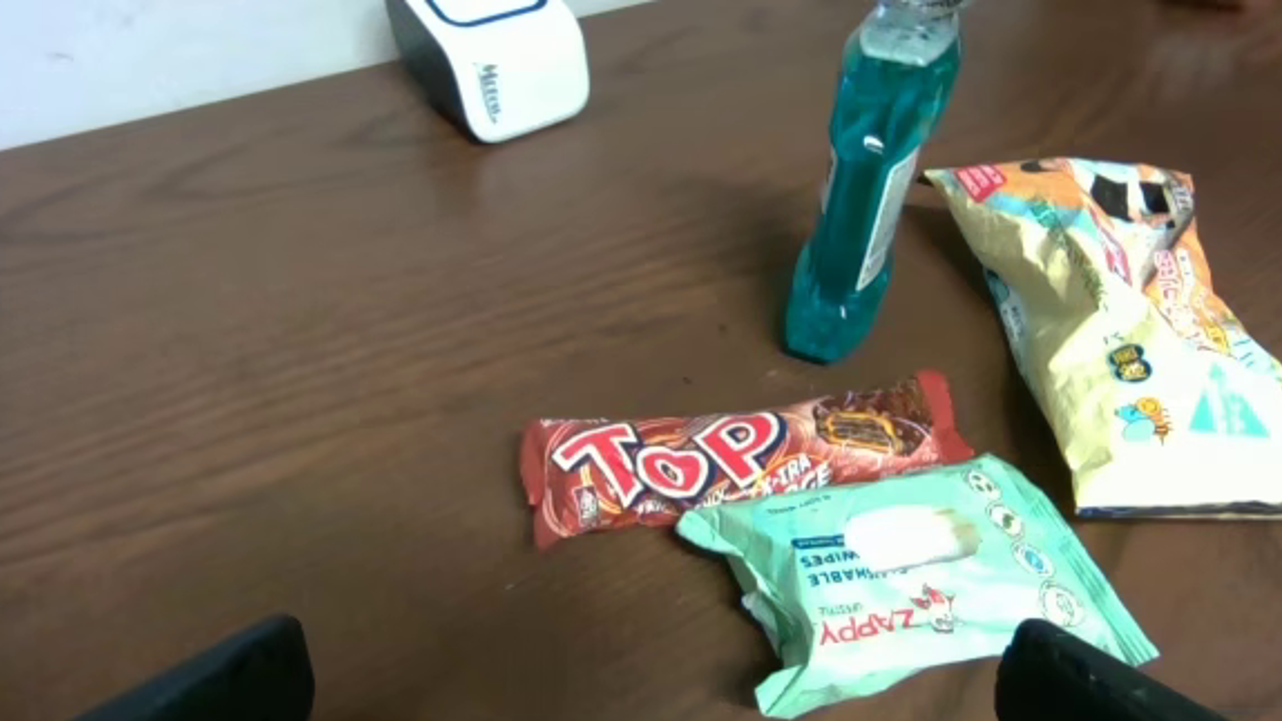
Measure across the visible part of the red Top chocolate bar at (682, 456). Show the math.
Physical span ≈ 16.8 cm
Endpoints: (526, 487), (949, 405)
Apparent span = sqrt((949 - 526)^2 + (487 - 405)^2) = 431 px
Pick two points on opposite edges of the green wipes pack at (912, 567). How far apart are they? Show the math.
Physical span ≈ 6.2 cm
Endpoints: (899, 478), (928, 666)
Apparent span = sqrt((928 - 899)^2 + (666 - 478)^2) = 190 px
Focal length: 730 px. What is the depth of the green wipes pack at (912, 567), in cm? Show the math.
Distance from the camera = focal length * physical span / apparent span = 730 * 6.2 / 190 = 23.8 cm
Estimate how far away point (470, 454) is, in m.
0.287
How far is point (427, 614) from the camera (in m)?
0.242
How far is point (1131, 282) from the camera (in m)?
0.290
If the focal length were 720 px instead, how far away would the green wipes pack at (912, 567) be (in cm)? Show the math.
Distance from the camera = focal length * physical span / apparent span = 720 * 6.2 / 190 = 23.5 cm
